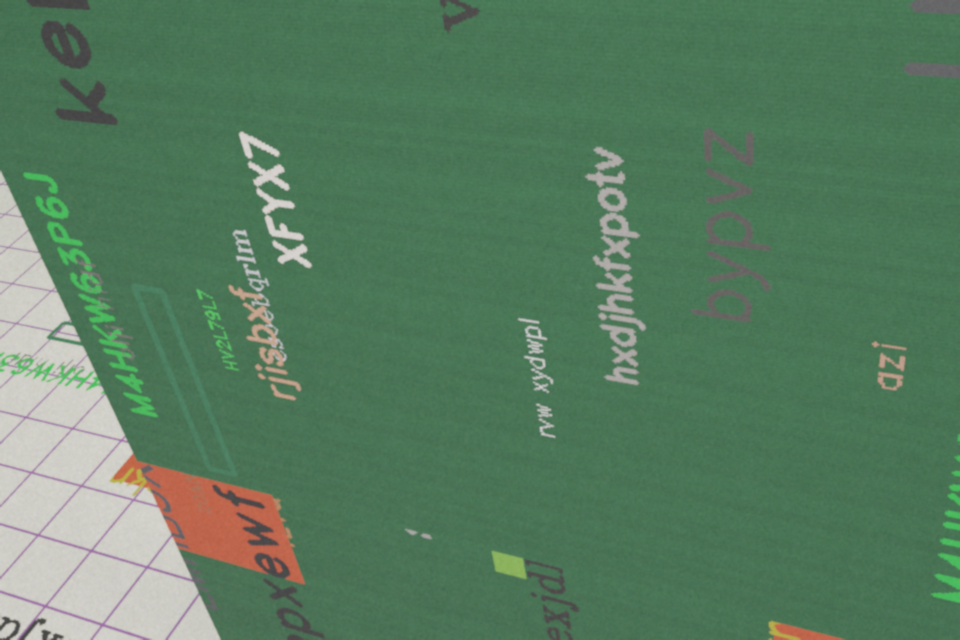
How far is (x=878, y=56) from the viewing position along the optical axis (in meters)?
0.141

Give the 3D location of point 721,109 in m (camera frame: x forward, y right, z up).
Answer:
(0.155, 0.033, 0.029)

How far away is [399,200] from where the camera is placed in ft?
0.622

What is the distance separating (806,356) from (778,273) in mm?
16

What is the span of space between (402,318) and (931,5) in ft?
0.348

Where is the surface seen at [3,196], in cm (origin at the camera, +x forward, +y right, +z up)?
(60.2, -25.2, 6.5)

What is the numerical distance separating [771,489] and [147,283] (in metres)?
0.129

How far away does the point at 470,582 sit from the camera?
0.835ft

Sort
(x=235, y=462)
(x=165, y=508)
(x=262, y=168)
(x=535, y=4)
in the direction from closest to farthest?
(x=535, y=4)
(x=262, y=168)
(x=235, y=462)
(x=165, y=508)

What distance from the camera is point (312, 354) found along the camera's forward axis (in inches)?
8.87

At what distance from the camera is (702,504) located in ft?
0.678

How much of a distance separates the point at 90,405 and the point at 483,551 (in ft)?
0.867

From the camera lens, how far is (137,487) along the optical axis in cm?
41.6

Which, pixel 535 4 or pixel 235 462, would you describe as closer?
pixel 535 4

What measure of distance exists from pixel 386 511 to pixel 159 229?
7.9cm

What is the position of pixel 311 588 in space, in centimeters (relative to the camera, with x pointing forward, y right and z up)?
(28.6, -4.2, -6.7)

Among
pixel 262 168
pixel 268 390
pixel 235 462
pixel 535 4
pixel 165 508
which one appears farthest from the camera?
pixel 165 508

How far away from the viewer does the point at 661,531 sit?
0.216 m

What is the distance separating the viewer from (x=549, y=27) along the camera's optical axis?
0.157 metres

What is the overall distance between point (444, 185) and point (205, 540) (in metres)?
0.149

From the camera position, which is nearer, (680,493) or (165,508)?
(680,493)

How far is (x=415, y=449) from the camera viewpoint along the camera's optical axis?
23.1 centimetres
